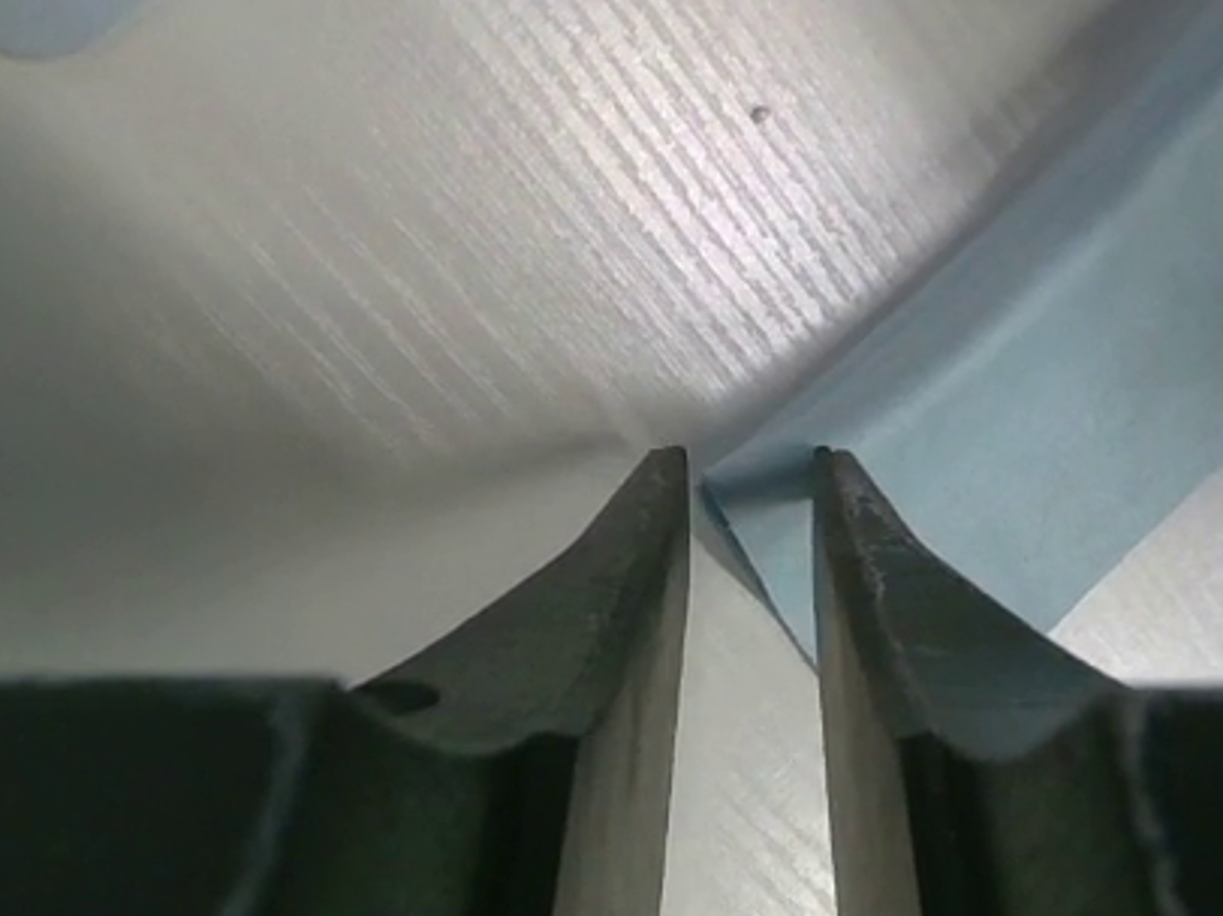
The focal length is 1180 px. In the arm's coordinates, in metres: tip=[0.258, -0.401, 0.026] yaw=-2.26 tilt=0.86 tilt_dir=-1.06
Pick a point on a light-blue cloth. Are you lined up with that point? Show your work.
Light-blue cloth: pixel (1170, 281)
Going straight down, the gripper lands at: (713, 459)
Offset right in the picture ≈ 0.079 m
Offset up in the picture ≈ 0.022 m
Picture right, in the arm's axes = (cos(yaw), sin(yaw)) = (cos(-2.26), sin(-2.26)) = (-0.636, -0.772)
Picture up, in the arm's axes = (-sin(yaw), cos(yaw)) = (0.772, -0.636)
Move = offset right × picture right + offset up × picture up = 0.079 × (-0.636, -0.772) + 0.022 × (0.772, -0.636) = (-0.033, -0.075) m
Goal = tip + move = (0.258, -0.401) + (-0.033, -0.075) = (0.225, -0.476) m
Distance to move = √((-0.033)² + (-0.075)²) = 0.082 m
Lined up (within 0.02 m)? 0.082 ≥ 0.02, so no
